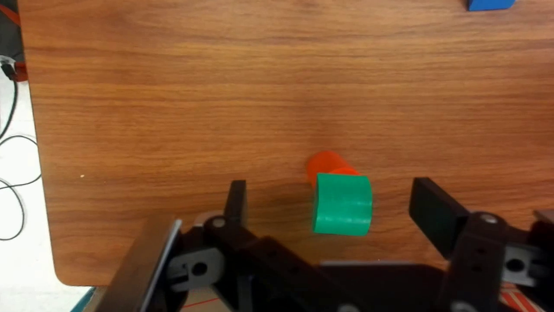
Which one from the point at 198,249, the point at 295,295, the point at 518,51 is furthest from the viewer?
the point at 518,51

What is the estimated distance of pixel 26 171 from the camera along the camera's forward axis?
1.020m

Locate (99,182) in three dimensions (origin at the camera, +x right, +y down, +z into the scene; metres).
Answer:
(-0.140, 0.020, 0.252)

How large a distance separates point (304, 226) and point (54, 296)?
1.240 meters

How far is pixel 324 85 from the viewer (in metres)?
0.236

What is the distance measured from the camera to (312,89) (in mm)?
236

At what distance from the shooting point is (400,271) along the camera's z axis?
0.094 meters

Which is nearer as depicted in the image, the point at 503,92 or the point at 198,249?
the point at 198,249

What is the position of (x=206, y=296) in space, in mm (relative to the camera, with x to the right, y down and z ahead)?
(-60, 118, 269)

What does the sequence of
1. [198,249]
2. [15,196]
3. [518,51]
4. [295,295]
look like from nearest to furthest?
[295,295] < [198,249] < [518,51] < [15,196]

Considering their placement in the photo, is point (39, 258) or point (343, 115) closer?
point (343, 115)

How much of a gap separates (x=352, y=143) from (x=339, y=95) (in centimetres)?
3.8

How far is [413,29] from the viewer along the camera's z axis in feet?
0.748

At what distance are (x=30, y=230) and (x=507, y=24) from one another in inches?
52.64

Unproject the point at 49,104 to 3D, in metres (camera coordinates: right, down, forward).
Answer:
(-0.173, -0.040, 0.242)

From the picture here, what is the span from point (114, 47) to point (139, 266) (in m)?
0.198

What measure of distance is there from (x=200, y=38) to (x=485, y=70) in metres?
0.210

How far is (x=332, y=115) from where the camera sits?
0.240 metres

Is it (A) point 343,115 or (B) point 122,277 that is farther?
(A) point 343,115

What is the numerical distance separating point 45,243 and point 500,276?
1.318 m

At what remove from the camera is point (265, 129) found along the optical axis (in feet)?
0.794

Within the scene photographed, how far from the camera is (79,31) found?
0.762 ft

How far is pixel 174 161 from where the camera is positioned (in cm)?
24.8
